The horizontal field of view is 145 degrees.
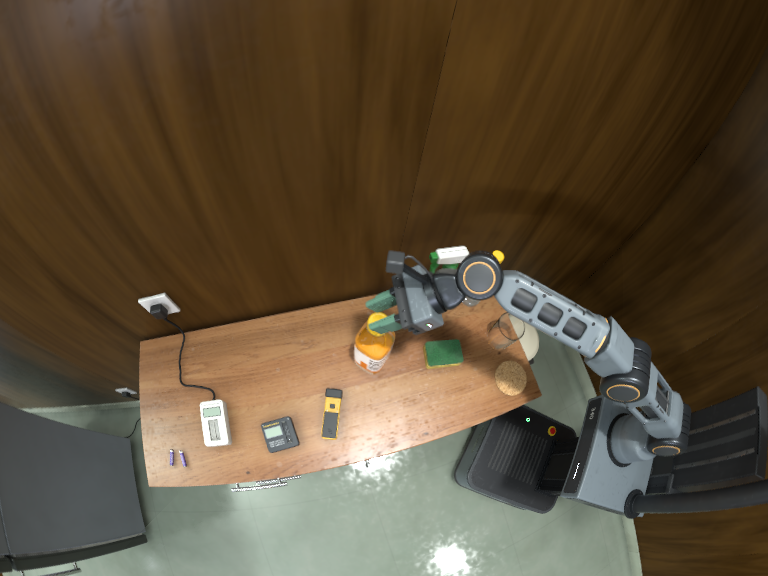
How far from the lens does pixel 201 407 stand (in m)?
0.610

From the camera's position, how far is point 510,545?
108.7 centimetres

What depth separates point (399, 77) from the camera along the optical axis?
1.132 ft

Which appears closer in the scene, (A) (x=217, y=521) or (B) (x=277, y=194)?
(B) (x=277, y=194)

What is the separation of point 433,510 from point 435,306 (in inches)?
50.95

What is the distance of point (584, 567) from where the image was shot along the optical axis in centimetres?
96.3

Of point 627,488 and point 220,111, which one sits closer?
point 220,111

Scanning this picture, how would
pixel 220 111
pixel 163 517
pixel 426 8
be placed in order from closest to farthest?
pixel 426 8 < pixel 220 111 < pixel 163 517

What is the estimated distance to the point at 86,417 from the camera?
1.112 meters

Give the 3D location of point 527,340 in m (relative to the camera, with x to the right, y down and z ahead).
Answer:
(0.659, 0.241, 1.277)

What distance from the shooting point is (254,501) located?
1122 mm

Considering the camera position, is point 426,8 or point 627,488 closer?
point 426,8

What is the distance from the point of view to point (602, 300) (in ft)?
4.482

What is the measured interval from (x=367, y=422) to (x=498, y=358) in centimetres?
39.3

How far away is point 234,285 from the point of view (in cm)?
64.3

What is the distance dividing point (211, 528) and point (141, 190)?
156.8 cm

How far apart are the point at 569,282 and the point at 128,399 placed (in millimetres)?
2418

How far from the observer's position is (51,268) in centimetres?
36.3

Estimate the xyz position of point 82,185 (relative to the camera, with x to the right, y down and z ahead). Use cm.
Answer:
(-46.8, -15.9, 28.6)

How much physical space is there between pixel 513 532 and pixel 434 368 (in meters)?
1.259

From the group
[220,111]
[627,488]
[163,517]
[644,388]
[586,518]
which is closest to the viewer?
[220,111]

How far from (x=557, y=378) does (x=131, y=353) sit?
82.94 inches

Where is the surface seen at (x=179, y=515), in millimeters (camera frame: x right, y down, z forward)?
(-1048, 1166, 994)
